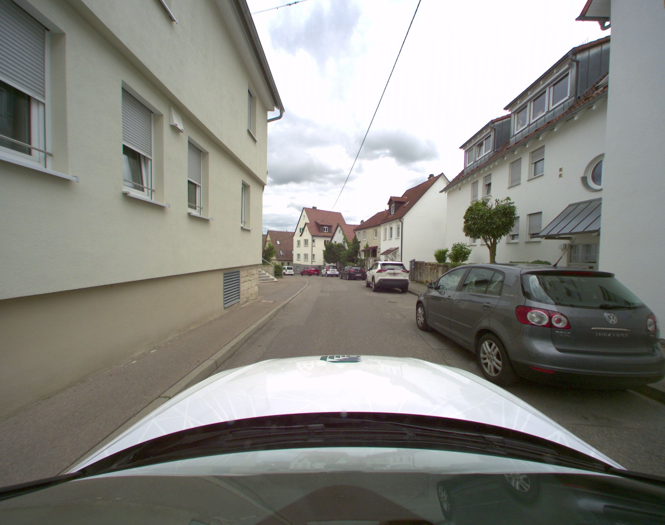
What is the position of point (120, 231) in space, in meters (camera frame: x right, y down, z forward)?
(-2.85, -0.38, 3.28)

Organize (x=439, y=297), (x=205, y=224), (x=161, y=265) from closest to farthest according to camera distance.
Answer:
(x=161, y=265) < (x=439, y=297) < (x=205, y=224)

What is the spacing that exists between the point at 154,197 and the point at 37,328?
7.77ft

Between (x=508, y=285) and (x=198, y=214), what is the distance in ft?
18.3

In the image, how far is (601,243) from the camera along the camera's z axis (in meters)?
5.68

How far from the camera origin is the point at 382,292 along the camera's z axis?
508 inches

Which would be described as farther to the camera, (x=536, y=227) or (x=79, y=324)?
(x=536, y=227)

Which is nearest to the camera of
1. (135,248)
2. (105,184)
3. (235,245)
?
(105,184)

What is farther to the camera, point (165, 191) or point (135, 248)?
point (165, 191)

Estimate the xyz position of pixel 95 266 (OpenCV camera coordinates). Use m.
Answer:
(-2.83, 0.07, 2.92)

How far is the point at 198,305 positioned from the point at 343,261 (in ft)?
99.0

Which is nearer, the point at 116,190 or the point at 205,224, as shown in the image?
the point at 116,190

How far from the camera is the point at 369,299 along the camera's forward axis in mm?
10106

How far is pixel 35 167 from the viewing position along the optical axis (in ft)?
8.28

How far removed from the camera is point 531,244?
10988mm

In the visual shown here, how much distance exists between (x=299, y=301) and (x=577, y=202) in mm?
10719

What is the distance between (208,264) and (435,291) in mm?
5009

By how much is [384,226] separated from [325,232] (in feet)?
77.0

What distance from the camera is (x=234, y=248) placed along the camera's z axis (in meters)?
7.07

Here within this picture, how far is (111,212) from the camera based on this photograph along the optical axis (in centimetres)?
314

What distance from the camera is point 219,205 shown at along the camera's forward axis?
6181 mm

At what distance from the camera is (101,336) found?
3070 millimetres

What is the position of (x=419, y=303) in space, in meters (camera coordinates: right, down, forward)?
(1.98, 1.01, 5.99)
